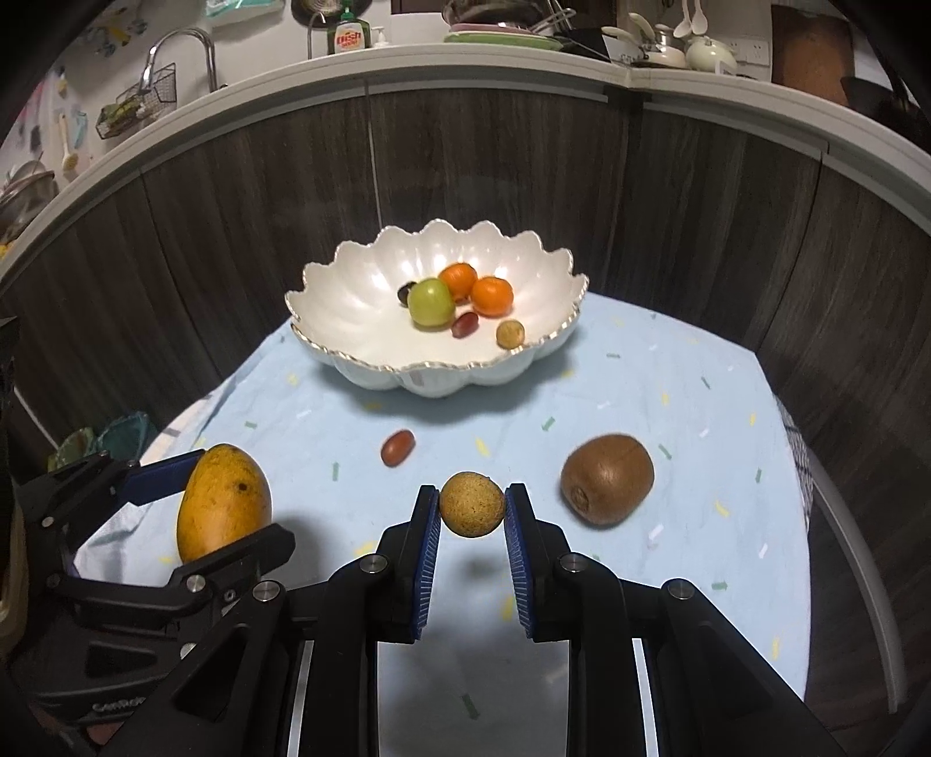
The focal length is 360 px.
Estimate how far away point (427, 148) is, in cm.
44.2
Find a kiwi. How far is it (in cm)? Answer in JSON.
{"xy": [607, 478], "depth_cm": 19.2}
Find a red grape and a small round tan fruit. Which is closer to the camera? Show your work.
Red grape: at (397, 447), depth: about 25.0 cm
Small round tan fruit: at (471, 504), depth: about 10.8 cm
Compare the depths: 10.8 < 25.0
Answer: small round tan fruit
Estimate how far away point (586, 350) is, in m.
0.339
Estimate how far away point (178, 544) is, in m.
0.101
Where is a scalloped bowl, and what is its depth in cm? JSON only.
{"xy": [325, 325], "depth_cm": 32.6}
